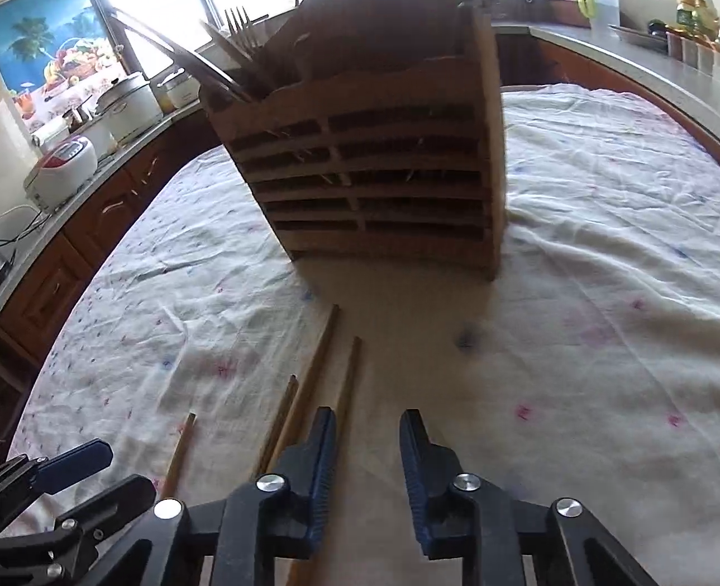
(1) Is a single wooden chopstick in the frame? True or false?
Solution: true
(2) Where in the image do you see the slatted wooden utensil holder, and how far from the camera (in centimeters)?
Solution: x=373, y=180, 16.3 centimeters
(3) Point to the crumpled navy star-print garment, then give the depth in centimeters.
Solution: The camera can't see the crumpled navy star-print garment from here.
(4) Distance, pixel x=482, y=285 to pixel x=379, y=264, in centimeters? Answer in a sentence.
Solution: My estimate is 6.3 centimeters.
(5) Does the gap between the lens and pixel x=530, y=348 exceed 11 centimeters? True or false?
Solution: true
